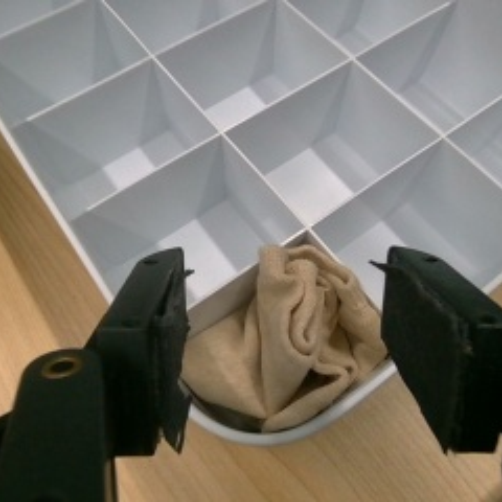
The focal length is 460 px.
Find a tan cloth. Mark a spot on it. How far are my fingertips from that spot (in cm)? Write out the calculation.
Where the fingertips would meet: pixel (282, 277), depth ≈ 11.2 cm
Tan cloth: pixel (275, 360), depth ≈ 16.1 cm
Ahead = object depth − fingertip depth = 16.1 − 11.2 = 4.9 cm
Right of the fingertips ≈ 0.1 cm
Down from the fingertips ≈ 3.2 cm
Straight-line distance = √(ahead² + right² + down²) = √(4.9² + 0.1² + 3.2²) = 5.9 cm
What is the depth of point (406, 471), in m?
0.20
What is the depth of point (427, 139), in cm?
21.3
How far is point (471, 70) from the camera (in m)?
0.26
